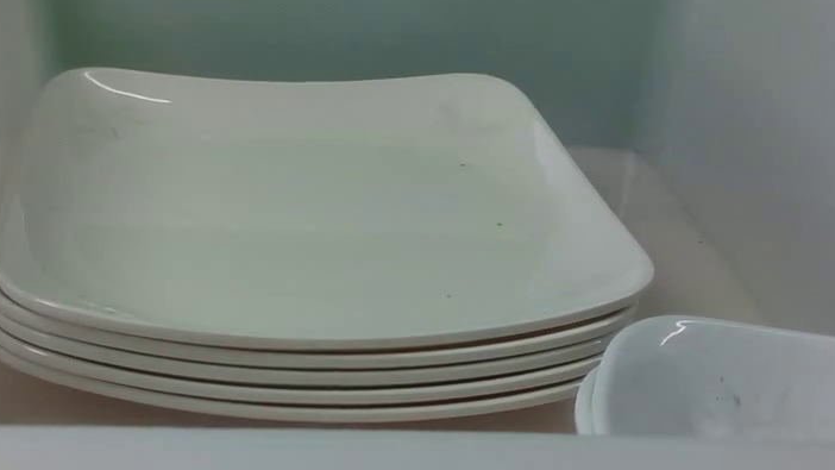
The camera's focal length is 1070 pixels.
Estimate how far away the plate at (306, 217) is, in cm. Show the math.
True span ≈ 23.4 cm
Edge pixels: (3, 206), (614, 216)
Span in pixels = √((614 − 3)² + (216 − 206)²) = 611 px
Depth = focal length × true span / span in pixels = 1070 × 23.4 / 611 = 41.0 cm
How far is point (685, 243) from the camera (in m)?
0.526
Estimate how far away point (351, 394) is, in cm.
35.1
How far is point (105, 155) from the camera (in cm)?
48.0
